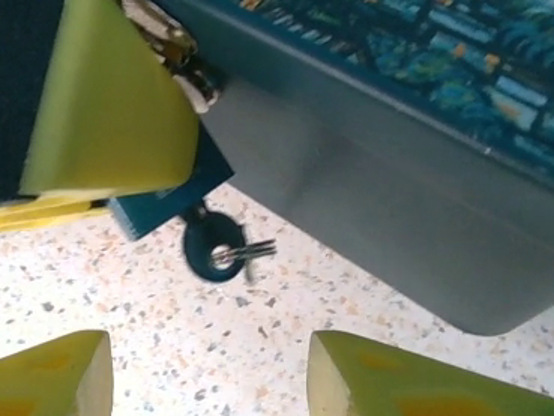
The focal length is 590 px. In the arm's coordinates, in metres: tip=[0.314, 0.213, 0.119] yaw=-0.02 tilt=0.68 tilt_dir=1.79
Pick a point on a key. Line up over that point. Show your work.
Key: pixel (218, 250)
Spot straight below the gripper: (269, 304)
Gap right in the image ~ -0.001 m
Gap up in the image ~ 0.017 m
Image right, in the arm's axes = (cos(yaw), sin(yaw)) = (cos(-0.02), sin(-0.02)) = (1.000, -0.020)
Image up, in the arm's axes = (-sin(yaw), cos(yaw)) = (0.020, 1.000)
Move = gap right * image right + gap up * image up = -0.001 * (1.000, -0.020) + 0.017 * (0.020, 1.000) = (-0.001, 0.017) m
New position = tip + move = (0.314, 0.213) + (-0.001, 0.017) = (0.313, 0.230) m
Length of the move = sqrt((-0.001)**2 + 0.017**2) = 0.017 m
Already lined up (within 0.02 m)? 0.017 < 0.02, so yes
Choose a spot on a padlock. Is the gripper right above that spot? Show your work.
Padlock: pixel (171, 57)
Spot straight below the gripper: (269, 304)
Gap right in the image ~ -0.008 m
Gap up in the image ~ 0.053 m
Image right, in the arm's axes = (cos(yaw), sin(yaw)) = (cos(-0.02), sin(-0.02)) = (1.000, -0.020)
Image up, in the arm's axes = (-sin(yaw), cos(yaw)) = (0.020, 1.000)
Move = gap right * image right + gap up * image up = -0.008 * (1.000, -0.020) + 0.053 * (0.020, 1.000) = (-0.007, 0.053) m
New position = tip + move = (0.314, 0.213) + (-0.007, 0.053) = (0.307, 0.266) m
Length of the move = sqrt((-0.007)**2 + 0.053**2) = 0.053 m
Lined up (within 0.02 m)? 0.053 >= 0.02, so no
